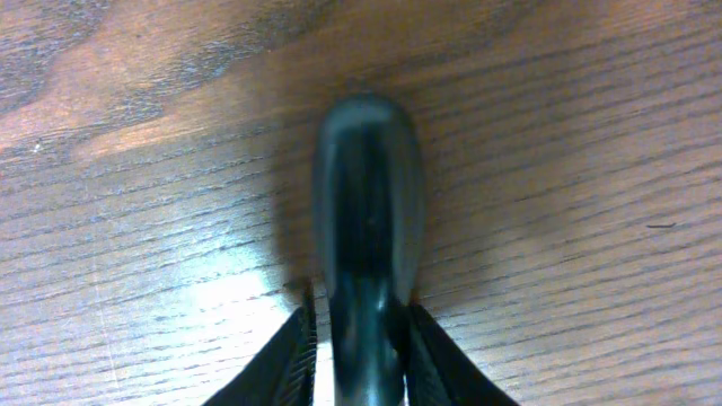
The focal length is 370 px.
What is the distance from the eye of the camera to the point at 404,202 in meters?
0.08

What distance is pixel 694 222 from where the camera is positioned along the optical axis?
87 millimetres

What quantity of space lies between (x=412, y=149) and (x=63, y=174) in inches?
3.33

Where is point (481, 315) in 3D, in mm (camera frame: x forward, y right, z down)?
(95, 32, 30)

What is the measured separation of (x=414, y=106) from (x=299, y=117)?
1.03 inches

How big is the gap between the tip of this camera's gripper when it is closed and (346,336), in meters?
0.01

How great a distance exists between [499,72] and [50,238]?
0.12 meters

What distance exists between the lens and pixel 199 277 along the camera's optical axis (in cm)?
9.5

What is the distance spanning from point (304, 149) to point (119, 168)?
4.5 cm

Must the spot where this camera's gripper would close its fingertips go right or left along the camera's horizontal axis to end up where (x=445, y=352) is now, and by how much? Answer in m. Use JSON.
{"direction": "right", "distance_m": 0.017}

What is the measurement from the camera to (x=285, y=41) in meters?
0.08

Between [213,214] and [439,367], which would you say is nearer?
[439,367]

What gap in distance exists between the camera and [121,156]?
8.7 centimetres

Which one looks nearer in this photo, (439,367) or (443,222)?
(439,367)

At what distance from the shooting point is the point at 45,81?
0.08 m

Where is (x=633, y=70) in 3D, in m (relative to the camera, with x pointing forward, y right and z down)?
(0.079, 0.060, -0.028)

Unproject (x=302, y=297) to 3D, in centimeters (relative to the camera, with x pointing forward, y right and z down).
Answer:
(9.6, -1.4, 2.5)

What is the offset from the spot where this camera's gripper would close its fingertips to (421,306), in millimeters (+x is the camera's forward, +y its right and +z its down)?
(-4, 16, -9)

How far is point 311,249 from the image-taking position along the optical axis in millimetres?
92

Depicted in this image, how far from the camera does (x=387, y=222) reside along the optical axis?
0.08m

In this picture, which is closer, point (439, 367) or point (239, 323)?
point (439, 367)

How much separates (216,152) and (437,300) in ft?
0.22

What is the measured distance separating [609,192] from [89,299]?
135 millimetres

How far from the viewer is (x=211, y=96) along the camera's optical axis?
0.271ft
